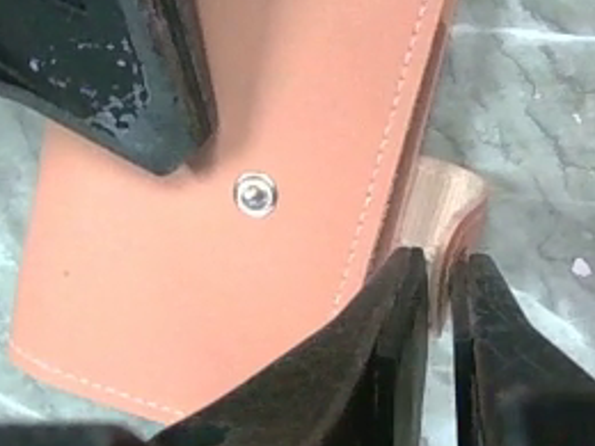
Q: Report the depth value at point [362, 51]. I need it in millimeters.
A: 169 millimeters
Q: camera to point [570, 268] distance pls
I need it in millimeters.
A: 187 millimeters
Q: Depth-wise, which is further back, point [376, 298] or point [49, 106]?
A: point [49, 106]
